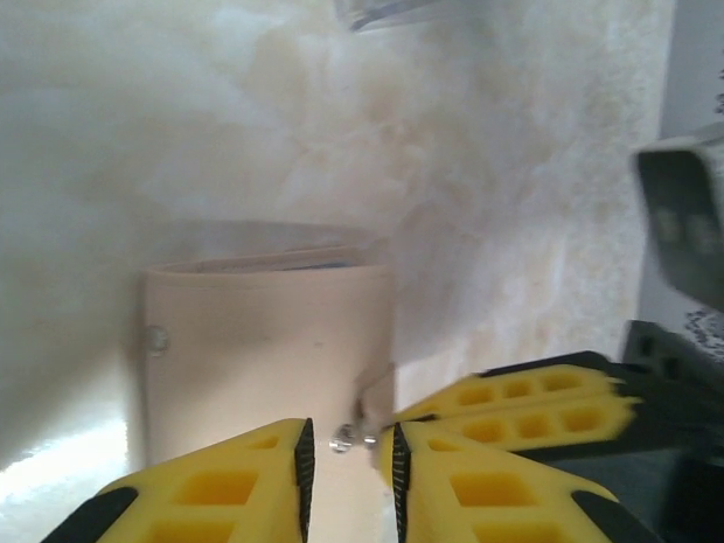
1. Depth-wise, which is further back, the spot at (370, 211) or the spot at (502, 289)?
The spot at (502, 289)
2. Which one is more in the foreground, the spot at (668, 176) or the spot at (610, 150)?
The spot at (668, 176)
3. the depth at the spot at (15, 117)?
About 8.5cm
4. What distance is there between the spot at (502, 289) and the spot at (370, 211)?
About 11.7cm
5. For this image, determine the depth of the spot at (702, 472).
About 9.7cm
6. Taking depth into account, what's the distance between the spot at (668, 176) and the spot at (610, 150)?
About 28.3cm
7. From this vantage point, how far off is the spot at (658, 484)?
About 9.5cm
